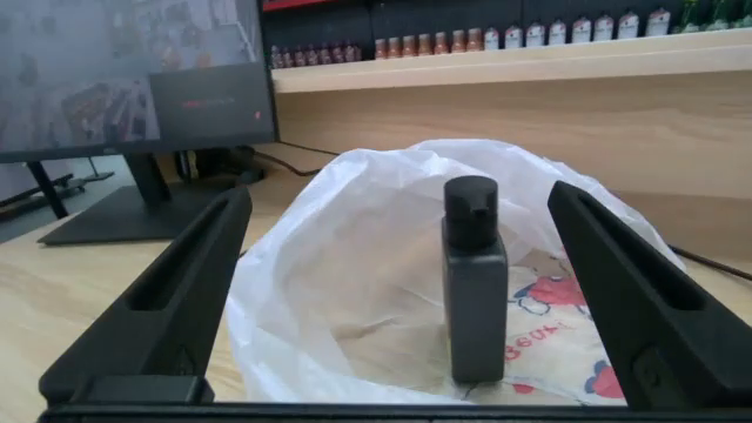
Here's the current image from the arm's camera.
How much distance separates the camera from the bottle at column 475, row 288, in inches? 9.0in.
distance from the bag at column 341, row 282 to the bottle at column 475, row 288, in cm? 12.0cm.
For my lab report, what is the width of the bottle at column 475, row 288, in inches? 1.5in.
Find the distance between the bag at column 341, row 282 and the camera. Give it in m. 0.311m.
